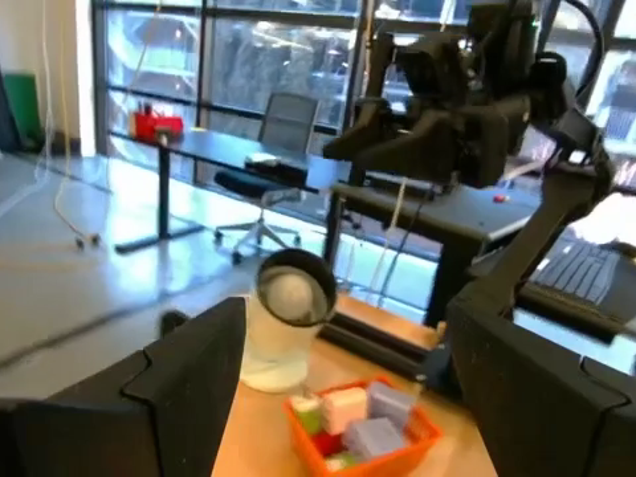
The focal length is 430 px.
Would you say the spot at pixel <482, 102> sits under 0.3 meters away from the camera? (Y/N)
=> N
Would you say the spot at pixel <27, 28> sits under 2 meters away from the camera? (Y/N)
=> N
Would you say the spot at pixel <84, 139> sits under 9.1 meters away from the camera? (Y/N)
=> Y
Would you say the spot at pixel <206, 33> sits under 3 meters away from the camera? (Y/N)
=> N
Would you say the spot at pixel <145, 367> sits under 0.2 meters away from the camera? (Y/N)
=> Y
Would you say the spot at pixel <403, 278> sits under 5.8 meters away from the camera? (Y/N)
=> Y
